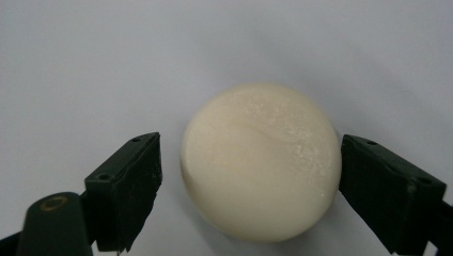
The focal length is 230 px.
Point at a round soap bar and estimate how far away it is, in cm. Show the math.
Location: (262, 155)
Edge pixels: (260, 84), (260, 241)
Apparent span = 241 - 84 = 157 px
Physical span ≈ 6.4 cm
Distance from the camera = focal length * physical span / apparent span = 230 * 6.4 / 157 = 9.4 cm
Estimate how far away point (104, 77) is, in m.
0.143
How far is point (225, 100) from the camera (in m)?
0.101
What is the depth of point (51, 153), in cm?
13.4
